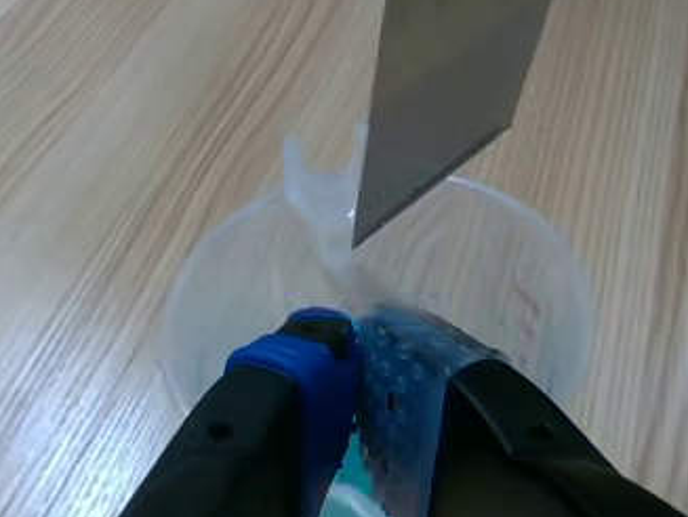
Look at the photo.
Of the spot at pixel (104, 9) and the spot at pixel (282, 433), the one sitting further away is the spot at pixel (104, 9).
The spot at pixel (350, 127) lies at a distance from the spot at pixel (207, 295) of about 17.4 cm.
Ranking the spot at pixel (350, 127) and the spot at pixel (249, 307) by depth, the farther comes out as the spot at pixel (350, 127).
